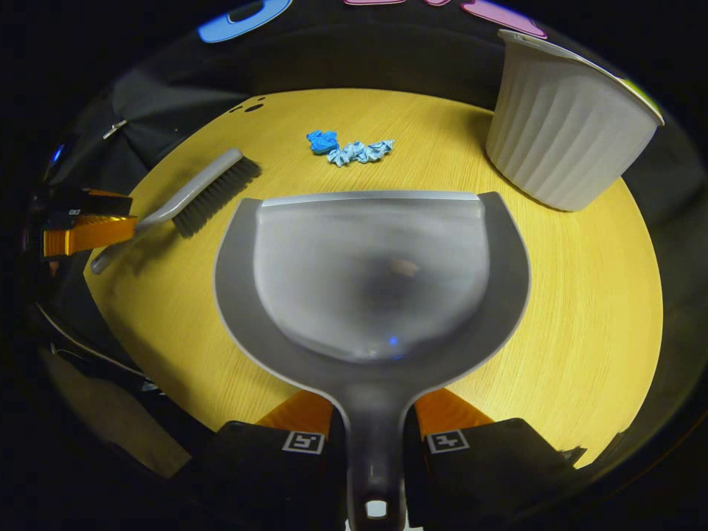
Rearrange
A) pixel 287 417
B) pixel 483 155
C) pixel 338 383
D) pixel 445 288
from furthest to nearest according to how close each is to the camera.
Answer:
pixel 483 155
pixel 445 288
pixel 338 383
pixel 287 417

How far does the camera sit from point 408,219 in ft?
0.561

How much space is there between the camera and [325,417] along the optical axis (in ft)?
0.279

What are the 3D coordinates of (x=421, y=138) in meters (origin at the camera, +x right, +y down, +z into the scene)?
(0.097, -0.217, 0.295)

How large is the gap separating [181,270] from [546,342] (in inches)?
16.17

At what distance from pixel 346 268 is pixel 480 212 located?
11.7 centimetres

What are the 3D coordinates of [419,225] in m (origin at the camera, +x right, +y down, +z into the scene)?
(0.049, -0.034, 0.170)

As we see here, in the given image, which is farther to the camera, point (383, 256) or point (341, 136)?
point (341, 136)

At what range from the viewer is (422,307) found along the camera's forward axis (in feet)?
0.504

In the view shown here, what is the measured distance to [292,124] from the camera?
35.6cm

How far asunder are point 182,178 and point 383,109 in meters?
0.406

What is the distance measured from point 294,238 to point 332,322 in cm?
8.0

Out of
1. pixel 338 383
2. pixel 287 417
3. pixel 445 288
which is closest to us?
pixel 287 417

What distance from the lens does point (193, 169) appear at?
0.338 metres

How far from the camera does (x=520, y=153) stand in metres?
0.185

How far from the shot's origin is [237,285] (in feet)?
0.500

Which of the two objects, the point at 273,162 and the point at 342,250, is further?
the point at 273,162

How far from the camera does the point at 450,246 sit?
0.162m

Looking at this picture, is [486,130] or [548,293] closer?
[548,293]

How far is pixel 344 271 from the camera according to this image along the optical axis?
0.556 ft

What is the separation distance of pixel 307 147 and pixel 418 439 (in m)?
0.383

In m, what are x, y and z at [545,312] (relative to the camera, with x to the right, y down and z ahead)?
(0.183, 0.050, 0.167)

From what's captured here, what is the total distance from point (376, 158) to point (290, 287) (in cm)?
21.2
